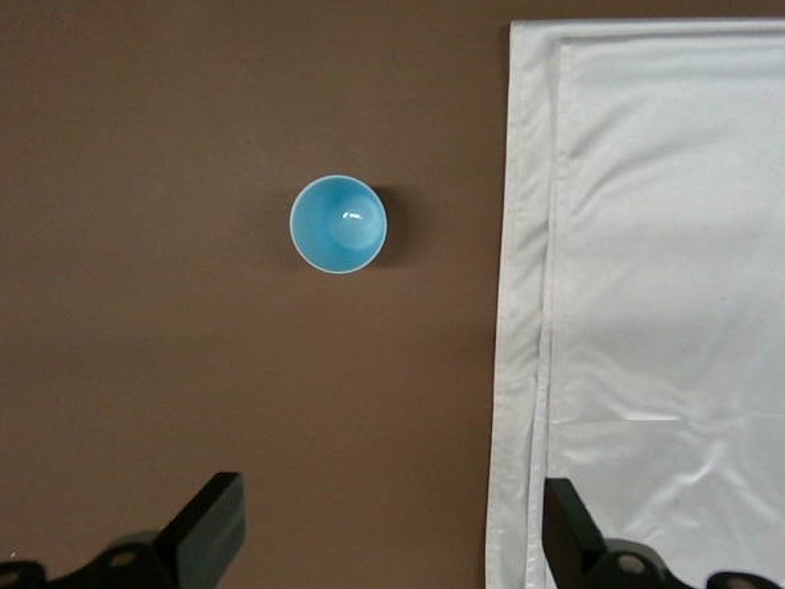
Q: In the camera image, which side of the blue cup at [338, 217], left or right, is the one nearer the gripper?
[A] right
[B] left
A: A
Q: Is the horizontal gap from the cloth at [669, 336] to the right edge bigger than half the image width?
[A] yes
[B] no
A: B
